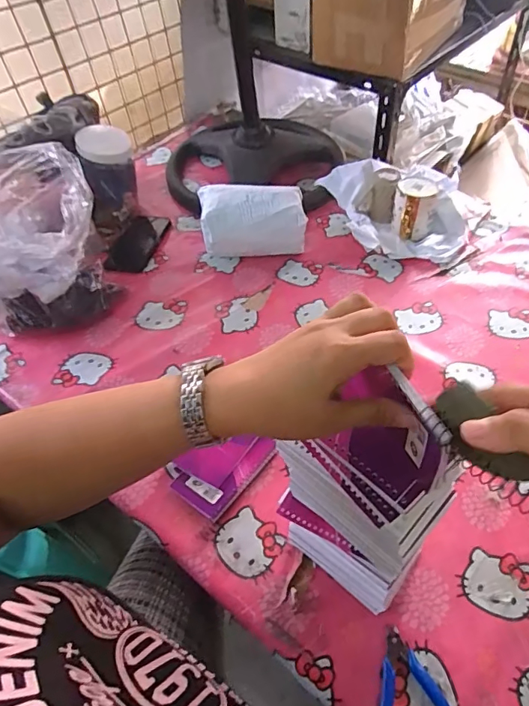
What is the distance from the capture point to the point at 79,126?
0.93m

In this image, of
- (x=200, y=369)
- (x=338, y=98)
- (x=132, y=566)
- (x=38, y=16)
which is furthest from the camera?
(x=338, y=98)

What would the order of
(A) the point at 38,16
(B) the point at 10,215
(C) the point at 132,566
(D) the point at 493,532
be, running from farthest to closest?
(A) the point at 38,16, (B) the point at 10,215, (C) the point at 132,566, (D) the point at 493,532

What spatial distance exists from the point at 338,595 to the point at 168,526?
0.23m

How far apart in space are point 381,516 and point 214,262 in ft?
2.26

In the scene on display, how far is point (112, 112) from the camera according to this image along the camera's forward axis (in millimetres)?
1164

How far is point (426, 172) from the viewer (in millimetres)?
999

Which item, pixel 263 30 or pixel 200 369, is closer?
pixel 200 369

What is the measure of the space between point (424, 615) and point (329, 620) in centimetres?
10.8

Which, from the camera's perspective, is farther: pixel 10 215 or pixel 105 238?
pixel 105 238

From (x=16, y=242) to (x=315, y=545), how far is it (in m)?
0.56

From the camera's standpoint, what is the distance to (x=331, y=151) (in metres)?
1.11

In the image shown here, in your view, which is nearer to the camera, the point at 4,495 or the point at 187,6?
the point at 4,495

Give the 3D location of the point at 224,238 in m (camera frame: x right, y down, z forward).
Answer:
(-0.065, -0.203, 0.893)

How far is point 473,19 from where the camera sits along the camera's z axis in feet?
3.91

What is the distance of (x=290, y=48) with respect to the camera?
45.75 inches

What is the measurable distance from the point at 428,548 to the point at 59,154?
727 millimetres

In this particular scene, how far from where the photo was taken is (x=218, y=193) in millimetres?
893

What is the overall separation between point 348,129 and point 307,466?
47.38 inches

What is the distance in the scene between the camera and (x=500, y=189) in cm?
150.0

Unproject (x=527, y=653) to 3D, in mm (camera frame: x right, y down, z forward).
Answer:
(282, 323, 453)

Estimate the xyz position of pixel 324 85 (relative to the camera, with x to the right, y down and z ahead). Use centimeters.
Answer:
(20.0, -82.2, 152.0)

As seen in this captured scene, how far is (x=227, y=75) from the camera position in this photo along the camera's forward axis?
4.248ft
